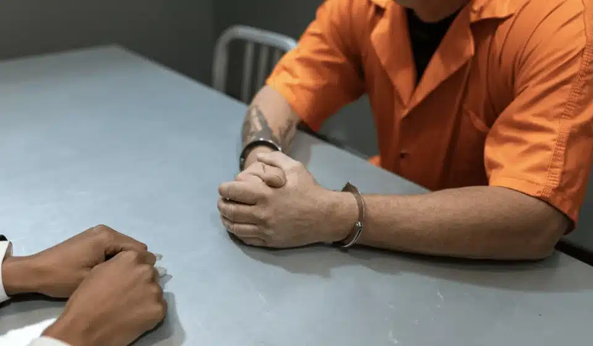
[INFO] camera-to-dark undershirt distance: 1.068 metres
